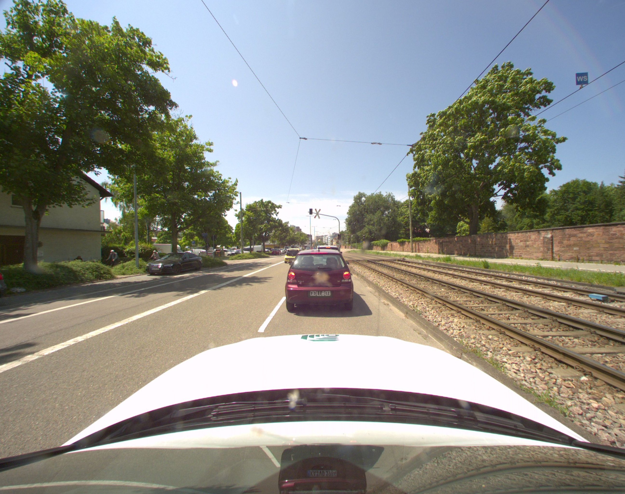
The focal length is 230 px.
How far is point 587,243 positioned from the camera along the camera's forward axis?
12.8 m

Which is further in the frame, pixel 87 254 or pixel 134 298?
pixel 87 254

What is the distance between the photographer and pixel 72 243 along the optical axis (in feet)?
59.9

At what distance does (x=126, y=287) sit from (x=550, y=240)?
2391cm

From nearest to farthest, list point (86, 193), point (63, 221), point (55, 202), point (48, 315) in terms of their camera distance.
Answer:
point (48, 315)
point (55, 202)
point (86, 193)
point (63, 221)

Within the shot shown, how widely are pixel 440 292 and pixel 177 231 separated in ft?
69.4

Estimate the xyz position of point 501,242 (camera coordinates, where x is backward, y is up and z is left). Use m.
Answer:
(-18.98, 0.24, -14.95)

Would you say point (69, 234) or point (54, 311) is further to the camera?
point (69, 234)

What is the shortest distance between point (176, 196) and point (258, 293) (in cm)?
1505

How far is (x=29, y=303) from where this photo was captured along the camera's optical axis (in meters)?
7.81

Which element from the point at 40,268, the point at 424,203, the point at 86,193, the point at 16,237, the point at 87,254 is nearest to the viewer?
the point at 40,268

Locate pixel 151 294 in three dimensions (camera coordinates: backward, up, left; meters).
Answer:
(-8.07, -1.67, 5.72)

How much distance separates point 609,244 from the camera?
11793 millimetres

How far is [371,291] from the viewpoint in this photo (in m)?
8.11

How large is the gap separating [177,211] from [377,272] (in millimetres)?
17205

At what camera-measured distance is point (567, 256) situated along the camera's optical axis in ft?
45.5

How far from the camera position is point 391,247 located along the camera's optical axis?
48.7m

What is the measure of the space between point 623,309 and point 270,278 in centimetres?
1093

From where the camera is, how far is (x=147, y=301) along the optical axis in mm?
6744

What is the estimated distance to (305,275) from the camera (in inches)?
208

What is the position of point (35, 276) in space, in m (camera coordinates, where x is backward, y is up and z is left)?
(-10.04, -1.32, 12.08)

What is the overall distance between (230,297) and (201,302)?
0.85 metres

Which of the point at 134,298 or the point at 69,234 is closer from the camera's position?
the point at 134,298
